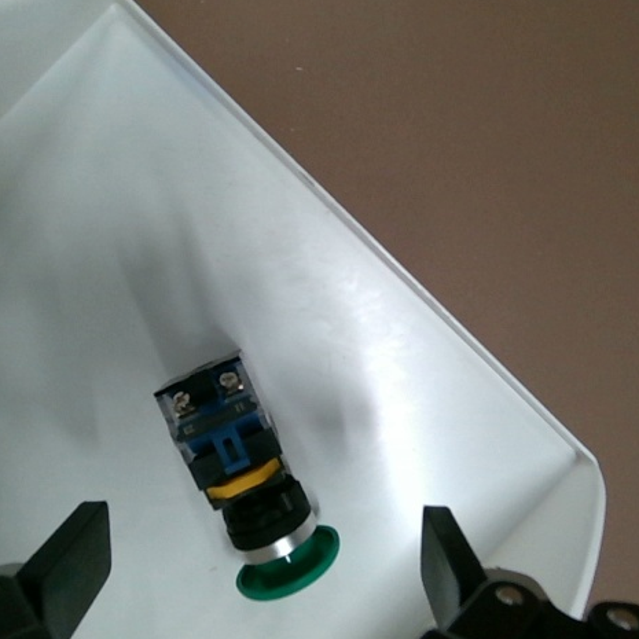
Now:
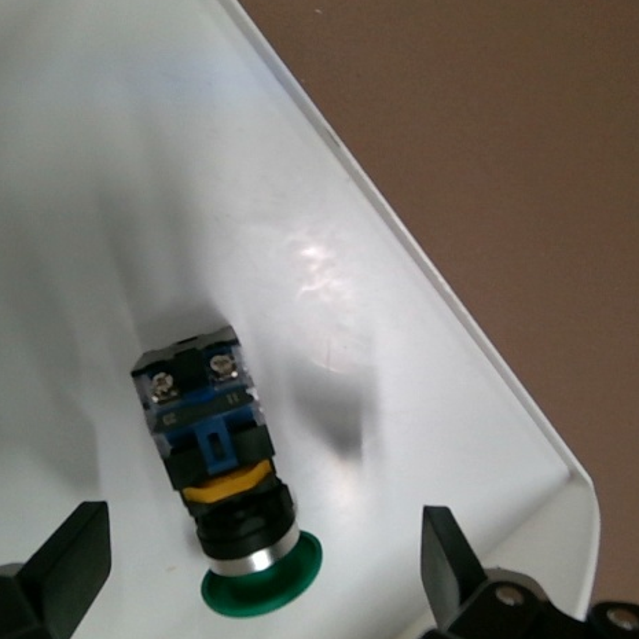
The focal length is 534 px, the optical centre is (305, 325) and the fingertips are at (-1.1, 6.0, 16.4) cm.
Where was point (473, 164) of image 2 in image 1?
[459, 179]
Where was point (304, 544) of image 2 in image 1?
[322, 535]
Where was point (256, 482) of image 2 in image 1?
[267, 477]
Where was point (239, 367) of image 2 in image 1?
[244, 381]
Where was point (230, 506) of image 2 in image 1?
[248, 501]
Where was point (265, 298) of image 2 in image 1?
[268, 322]
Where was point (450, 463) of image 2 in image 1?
[455, 455]
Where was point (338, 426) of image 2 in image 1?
[346, 426]
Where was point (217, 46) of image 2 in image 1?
[205, 119]
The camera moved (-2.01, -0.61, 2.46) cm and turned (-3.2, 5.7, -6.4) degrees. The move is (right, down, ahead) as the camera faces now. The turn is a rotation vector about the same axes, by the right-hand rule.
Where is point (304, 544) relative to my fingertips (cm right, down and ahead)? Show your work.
In image 1: (322, 535)
Lens distortion: small
Without the rotation = (322, 535) rotated by (3.2, -5.7, 6.4) degrees = (248, 500)
Disparity in x = 248 - 304 = -56 px
Pixels from centre = 248 - 305 = -57 px
Depth = (focal length * move right - pixels from centre * move ahead) / disparity = (534 * (-2.01) - (-57) * 2.46) / (-56) = (-1073.34 - (-140.22)) / (-56) = -933.12 / (-56) = 16.7 cm
Right of the camera = (x - centre x) * depth / focal length = (304 - 305) * 16.7 / 534 = 0.0 cm
Down from the camera = (y - centre y) * depth / focal length = (544 - 325) * 16.7 / 534 = 6.8 cm
Offset = (right, down, depth) - fingertips = (0.0, 6.8, 16.7) - (-1.1, 6.0, 16.4) = (1.1, 0.8, 0.3) cm
Between the fingers? yes
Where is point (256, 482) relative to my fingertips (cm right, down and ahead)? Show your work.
In image 1: (267, 477)
Lens distortion: small
Without the rotation = (267, 477) rotated by (3.2, -5.7, 6.4) degrees = (199, 439)
Disparity in x = 199 - 256 = -57 px
Pixels from centre = 199 - 305 = -106 px
Depth = (focal length * move right - pixels from centre * move ahead) / disparity = (534 * (-2.01) - (-106) * 2.46) / (-57) = (-1073.34 - (-260.76)) / (-57) = -812.58 / (-57) = 14.3 cm
Right of the camera = (x - centre x) * depth / focal length = (256 - 305) * 14.3 / 534 = -1.3 cm
Down from the camera = (y - centre y) * depth / focal length = (482 - 325) * 14.3 / 534 = 4.2 cm
Offset = (right, down, depth) - fingertips = (-1.3, 4.2, 14.3) - (-1.1, 6.0, 16.4) = (-0.2, -1.8, -2.1) cm
Between the fingers? no
